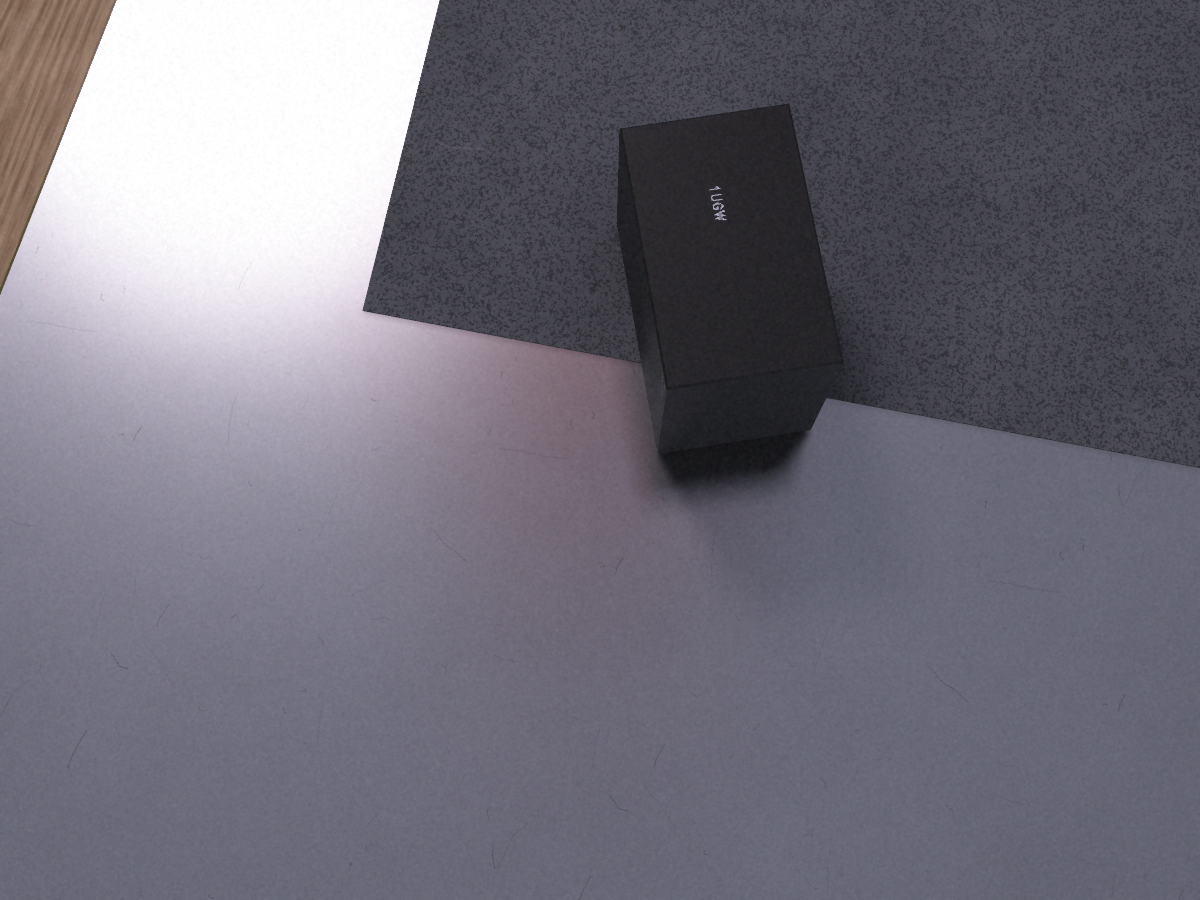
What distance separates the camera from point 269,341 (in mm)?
623

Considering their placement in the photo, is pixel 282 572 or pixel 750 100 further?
pixel 750 100

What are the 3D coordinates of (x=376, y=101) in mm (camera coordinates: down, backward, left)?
(-144, -650, 92)

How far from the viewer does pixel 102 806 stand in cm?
57.8

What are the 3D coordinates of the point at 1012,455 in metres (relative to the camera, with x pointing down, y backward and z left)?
(0.002, -0.612, -0.160)

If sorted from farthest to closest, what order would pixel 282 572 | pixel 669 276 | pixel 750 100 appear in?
pixel 750 100 → pixel 282 572 → pixel 669 276

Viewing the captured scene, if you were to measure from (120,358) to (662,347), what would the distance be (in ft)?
0.752

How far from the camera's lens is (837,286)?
628 mm

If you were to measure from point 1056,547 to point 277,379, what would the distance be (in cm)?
30.9

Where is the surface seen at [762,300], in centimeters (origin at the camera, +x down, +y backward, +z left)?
(-5.1, -53.4, -5.5)

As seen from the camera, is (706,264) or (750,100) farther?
(750,100)

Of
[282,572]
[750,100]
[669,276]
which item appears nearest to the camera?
[669,276]

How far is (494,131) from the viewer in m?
0.645

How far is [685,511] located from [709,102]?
172 mm

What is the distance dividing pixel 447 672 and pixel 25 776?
0.159 meters

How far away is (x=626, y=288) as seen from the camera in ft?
2.060

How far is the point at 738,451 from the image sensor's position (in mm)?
612

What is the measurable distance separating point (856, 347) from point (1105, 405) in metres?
0.099

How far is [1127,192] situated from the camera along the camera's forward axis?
25.14 inches

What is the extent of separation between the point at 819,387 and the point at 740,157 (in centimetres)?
8.5

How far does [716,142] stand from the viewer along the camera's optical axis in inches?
21.62

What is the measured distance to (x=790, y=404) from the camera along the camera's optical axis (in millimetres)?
571
